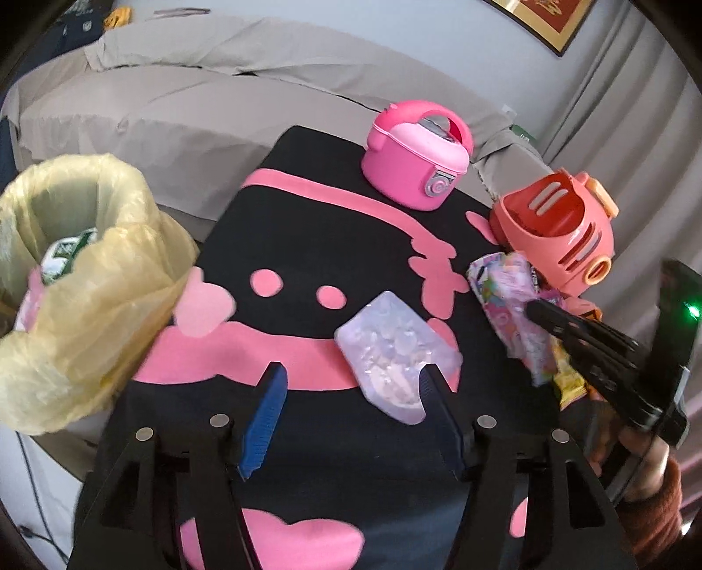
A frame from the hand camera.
Query: Report the depth value at the surface at (368, 264). (in m) A rough figure will do.
Result: 0.21 metres.
Query: How far is the surface at (299, 118) from where the picture was taken? (in m) A rough figure will do.
Result: 0.55 metres.
Query: Along the viewing direction, how far away is the surface at (508, 339)? (in m) A rough figure will do.
Result: 0.22 metres.
Query: How far is the surface at (155, 184) beyond the surface at (511, 341) as seen from the camera? (in m) A rough figure will do.
Result: 0.30 metres.
Query: Please report the distance between the lens and the surface at (392, 265). (in m) A rough figure will do.
Result: 0.22 metres.
